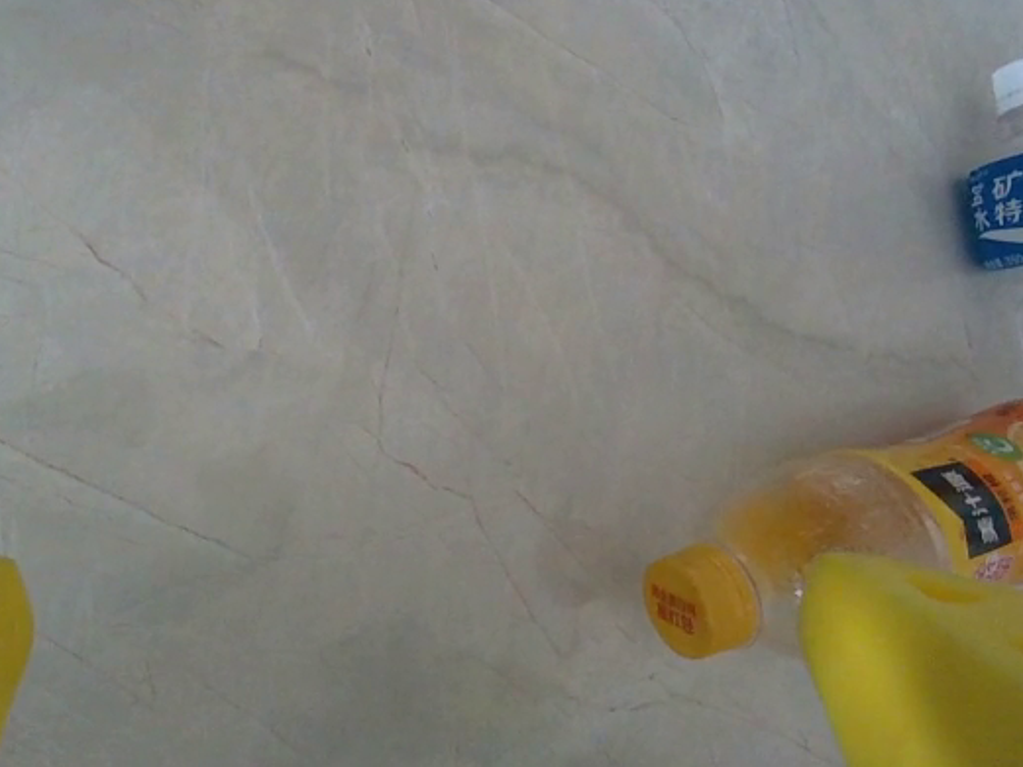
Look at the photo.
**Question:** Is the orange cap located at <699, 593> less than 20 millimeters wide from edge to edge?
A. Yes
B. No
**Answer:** B

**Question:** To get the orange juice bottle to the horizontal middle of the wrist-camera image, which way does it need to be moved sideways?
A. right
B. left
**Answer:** B

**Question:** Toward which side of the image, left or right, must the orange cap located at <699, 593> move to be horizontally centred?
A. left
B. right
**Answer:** A

